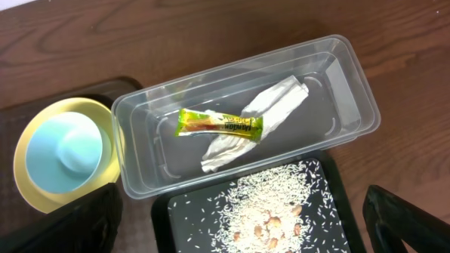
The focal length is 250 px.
Question: What depth would a depth sensor at the camera report for the white napkin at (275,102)? Answer in cm.
Answer: 37.9 cm

Question: Aligning with the black tray at (164,231). Lateral correction? Vertical correction? Answer in cm.
Answer: Left: 11.4 cm, down: 24.1 cm

Question: If we only count the gripper's forward direction, how far is the black tray at (164,231) from the fingertips? Answer in cm.
Answer: 19.0 cm

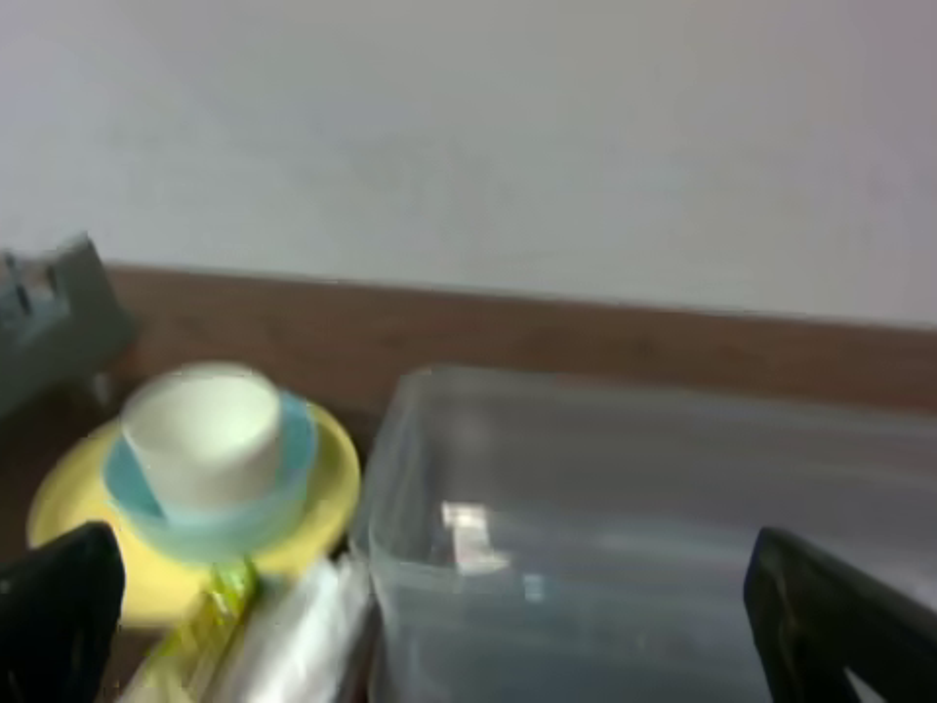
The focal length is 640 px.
Question: What depth would a depth sensor at the camera report for the yellow plate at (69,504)? Answer in cm.
Answer: 37.5 cm

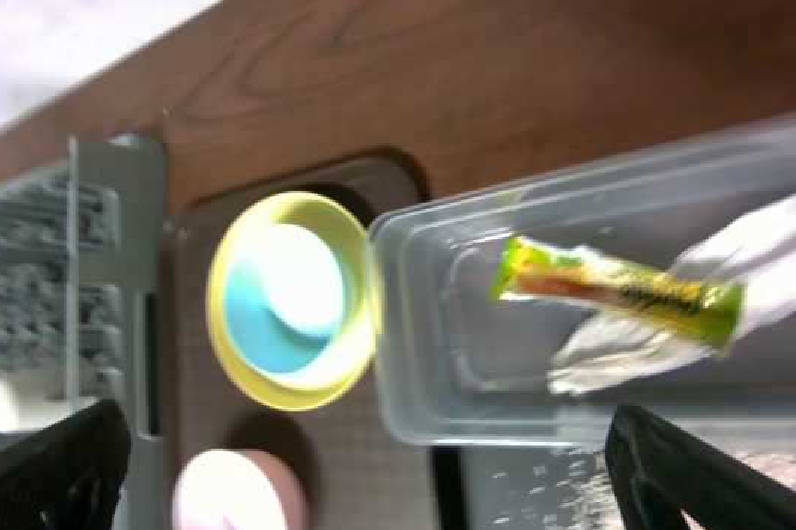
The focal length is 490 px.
Question: What depth would a depth sensor at the camera report for the white napkin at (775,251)? Answer in cm.
Answer: 25.6 cm

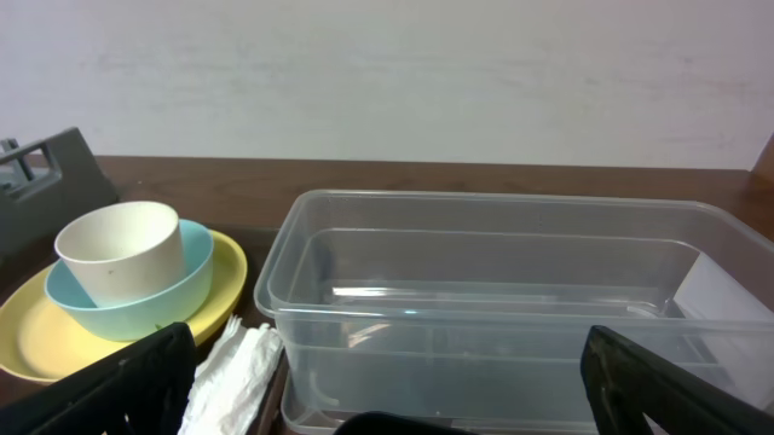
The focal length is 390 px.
Question: What depth would a depth sensor at the camera report for the white napkin at (232,378)? Answer in cm.
Answer: 25.0 cm

